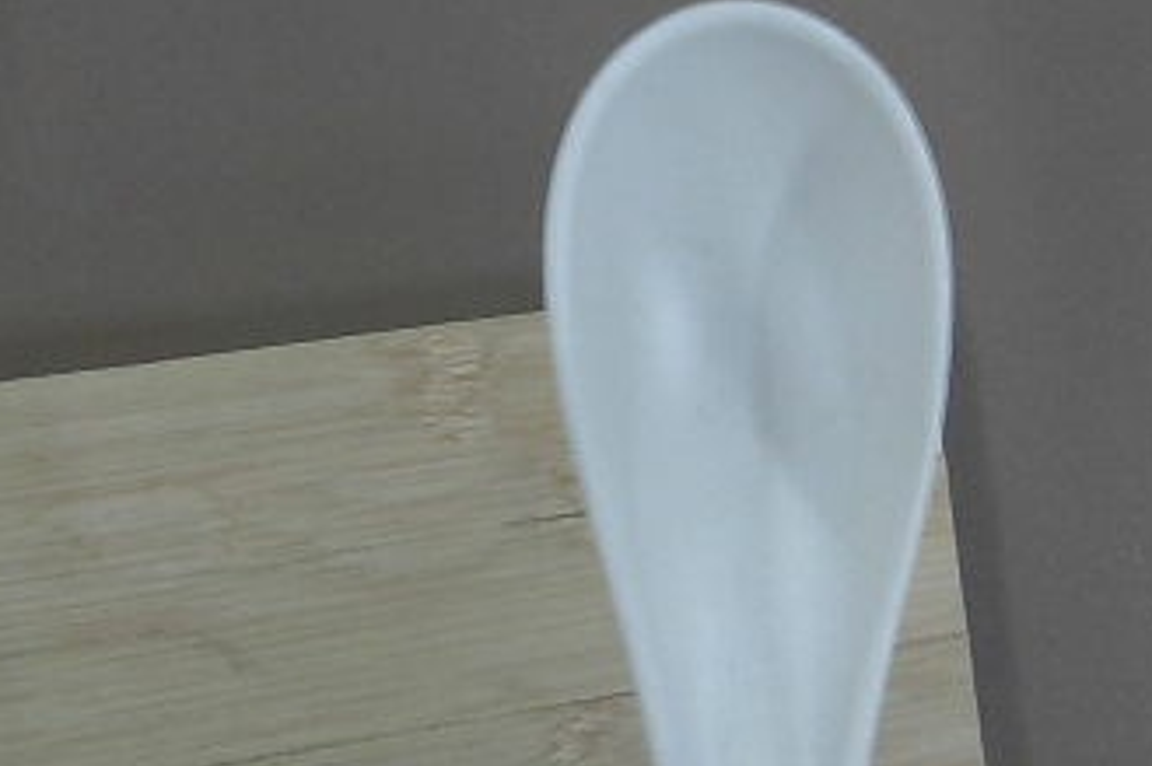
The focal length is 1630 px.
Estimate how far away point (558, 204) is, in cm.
17.1
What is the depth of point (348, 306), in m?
0.281
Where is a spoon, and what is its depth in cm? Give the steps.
Pixel: (747, 208)
Edge pixels: (593, 524), (919, 524)
Apparent span = 919 - 593 = 326 px
True span ~ 3.3 cm
Depth = focal length * true span / apparent span = 1630 * 3.3 / 326 = 16.5 cm
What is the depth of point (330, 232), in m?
0.282
